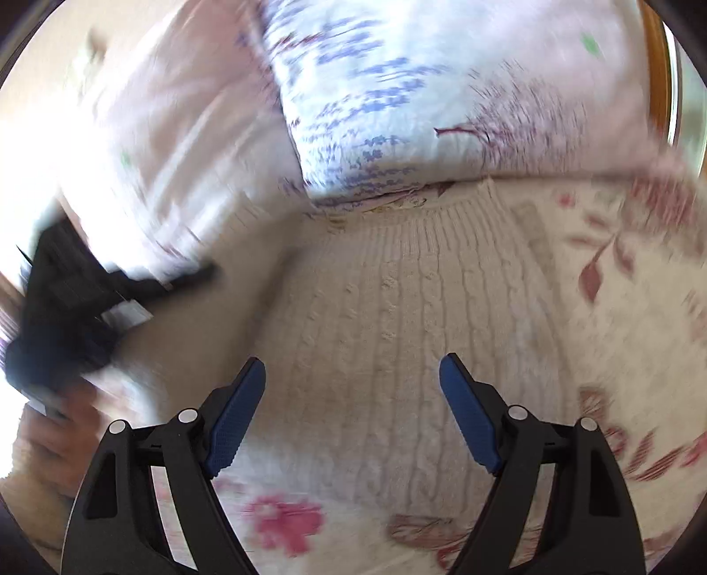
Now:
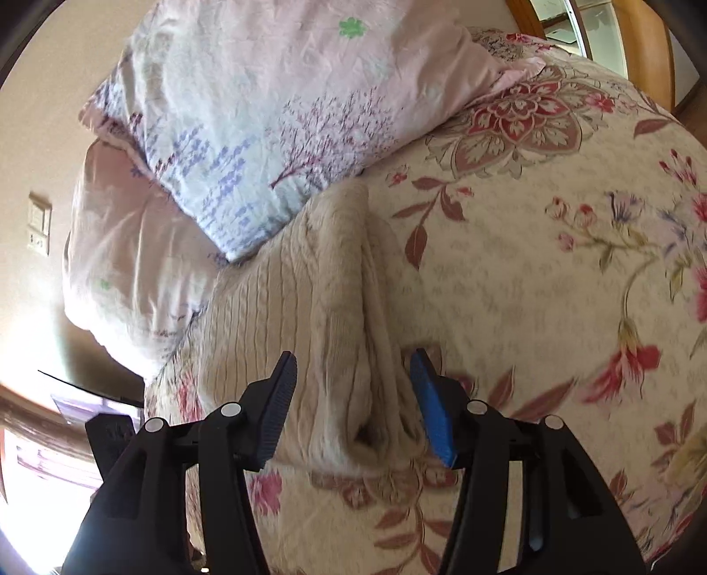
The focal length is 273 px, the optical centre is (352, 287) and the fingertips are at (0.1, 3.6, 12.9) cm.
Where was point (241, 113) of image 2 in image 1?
[447, 37]
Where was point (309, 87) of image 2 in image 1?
[537, 63]
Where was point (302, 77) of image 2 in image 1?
[534, 50]
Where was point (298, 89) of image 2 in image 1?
[525, 57]
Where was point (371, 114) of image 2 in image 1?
[579, 130]
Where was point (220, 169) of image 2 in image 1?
[379, 78]
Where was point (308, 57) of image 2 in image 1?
[547, 37]
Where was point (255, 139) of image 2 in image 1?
[450, 72]
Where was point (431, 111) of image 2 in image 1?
[614, 159]
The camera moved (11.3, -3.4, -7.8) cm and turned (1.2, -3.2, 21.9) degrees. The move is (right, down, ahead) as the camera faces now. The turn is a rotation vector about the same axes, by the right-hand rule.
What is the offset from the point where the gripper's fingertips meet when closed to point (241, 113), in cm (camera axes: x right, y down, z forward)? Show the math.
In image 1: (447, 37)
Lens distortion: too large to triangulate
Depth ≈ 21.0 cm
Right of the camera ≈ -10.8 cm
Down from the camera ≈ -16.8 cm
From the fingertips = (right, down, depth) - fingertips = (-10.8, -16.8, 21.0) - (0.1, 3.6, 12.9) = (-10.9, -20.4, 8.1) cm
Between the fingers? no
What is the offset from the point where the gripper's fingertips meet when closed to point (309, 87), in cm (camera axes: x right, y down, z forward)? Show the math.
In image 1: (537, 63)
Lens distortion: too large to triangulate
Depth ≈ 19.2 cm
Right of the camera ≈ -3.8 cm
Down from the camera ≈ -17.6 cm
From the fingertips = (right, down, depth) - fingertips = (-3.8, -17.6, 19.2) - (0.1, 3.6, 12.9) = (-3.9, -21.2, 6.3) cm
Between the fingers? no
